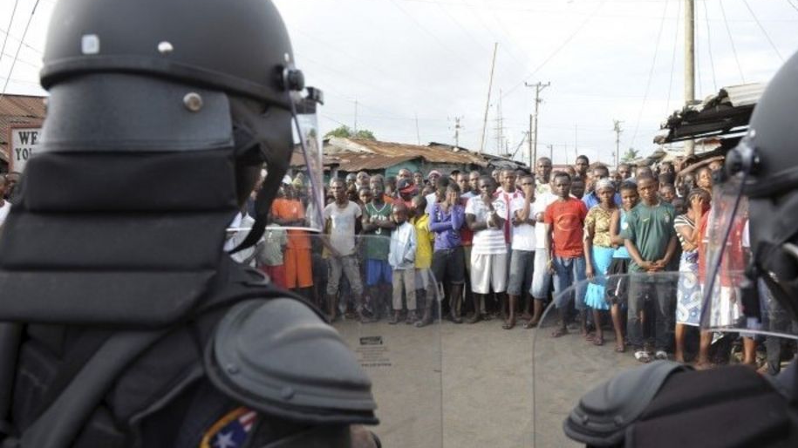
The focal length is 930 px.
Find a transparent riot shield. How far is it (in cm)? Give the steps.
Location: (636, 340)
Edges: (532, 360), (777, 313)
Size in the image = √((777 - 532)² + (360 - 313)²) = 249 px
True size ≈ 55.0 cm
Distance = focal length · true size / size in the image = 930 · 55.0 / 249 = 205.4 cm
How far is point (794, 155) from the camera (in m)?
1.618
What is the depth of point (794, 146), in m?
1.621
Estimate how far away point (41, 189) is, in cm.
164.9
